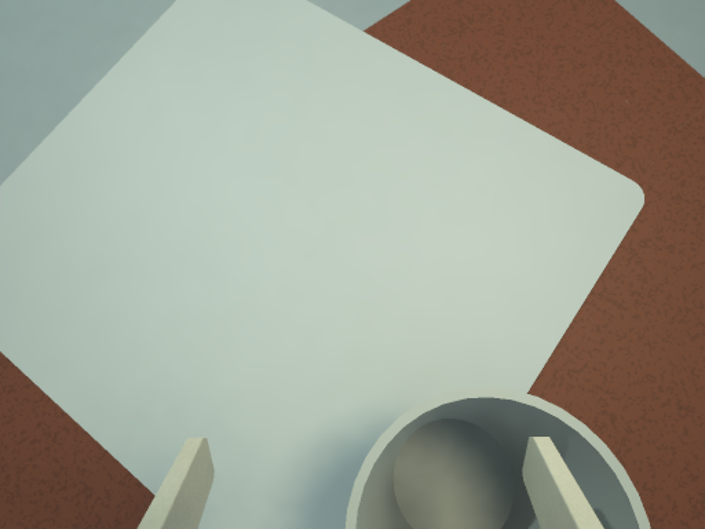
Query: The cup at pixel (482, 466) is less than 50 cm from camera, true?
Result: Yes.
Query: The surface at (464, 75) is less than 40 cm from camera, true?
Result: Yes.
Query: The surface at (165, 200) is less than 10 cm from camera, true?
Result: No.
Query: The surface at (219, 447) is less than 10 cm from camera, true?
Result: No.
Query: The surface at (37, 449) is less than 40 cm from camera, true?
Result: Yes.
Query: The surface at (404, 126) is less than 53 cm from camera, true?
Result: Yes.
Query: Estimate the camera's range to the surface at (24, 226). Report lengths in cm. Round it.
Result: 24 cm.
